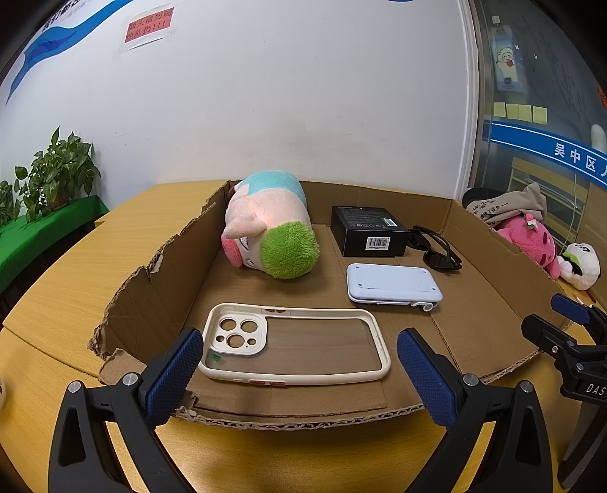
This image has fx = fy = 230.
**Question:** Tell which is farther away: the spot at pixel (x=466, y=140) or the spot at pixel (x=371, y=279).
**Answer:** The spot at pixel (x=466, y=140)

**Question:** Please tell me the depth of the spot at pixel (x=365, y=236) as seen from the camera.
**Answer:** Approximately 12.5 inches

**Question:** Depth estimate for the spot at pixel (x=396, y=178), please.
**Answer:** Approximately 33.9 inches

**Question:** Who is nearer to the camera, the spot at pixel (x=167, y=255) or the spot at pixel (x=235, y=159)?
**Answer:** The spot at pixel (x=167, y=255)

